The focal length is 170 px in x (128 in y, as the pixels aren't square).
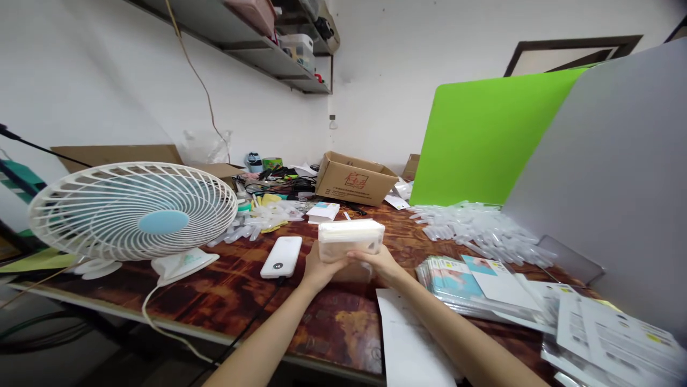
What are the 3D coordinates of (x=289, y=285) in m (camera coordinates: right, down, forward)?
(-0.114, 0.256, 0.363)

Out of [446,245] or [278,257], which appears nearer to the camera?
[278,257]

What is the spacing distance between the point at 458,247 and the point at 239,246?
2.133ft

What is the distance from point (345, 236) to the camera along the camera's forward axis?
0.308m

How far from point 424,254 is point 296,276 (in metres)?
0.347

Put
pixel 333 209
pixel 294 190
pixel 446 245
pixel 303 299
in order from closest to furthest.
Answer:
pixel 303 299, pixel 446 245, pixel 333 209, pixel 294 190

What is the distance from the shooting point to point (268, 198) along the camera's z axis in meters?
0.695

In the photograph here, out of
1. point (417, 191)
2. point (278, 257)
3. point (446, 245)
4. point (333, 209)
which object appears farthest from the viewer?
point (417, 191)

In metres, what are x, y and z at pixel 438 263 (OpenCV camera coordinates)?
(0.224, 0.208, 0.389)

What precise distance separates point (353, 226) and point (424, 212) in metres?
0.509

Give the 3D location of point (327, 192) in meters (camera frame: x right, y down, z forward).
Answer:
(-0.060, -0.016, 0.708)

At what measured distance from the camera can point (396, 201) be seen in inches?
31.16

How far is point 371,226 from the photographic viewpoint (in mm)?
326

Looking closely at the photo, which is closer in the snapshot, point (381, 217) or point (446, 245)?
point (446, 245)

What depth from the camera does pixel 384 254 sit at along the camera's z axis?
0.343 meters

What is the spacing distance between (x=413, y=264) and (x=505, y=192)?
55.6cm

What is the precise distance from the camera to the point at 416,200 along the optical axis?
0.779 metres

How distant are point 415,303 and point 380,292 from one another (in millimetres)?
75

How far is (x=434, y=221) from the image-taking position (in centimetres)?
63.5

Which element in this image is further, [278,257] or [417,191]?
[417,191]

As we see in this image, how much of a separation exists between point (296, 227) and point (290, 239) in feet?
0.418

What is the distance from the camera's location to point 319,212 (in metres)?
0.637

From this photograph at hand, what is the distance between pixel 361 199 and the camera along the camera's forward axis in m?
0.745
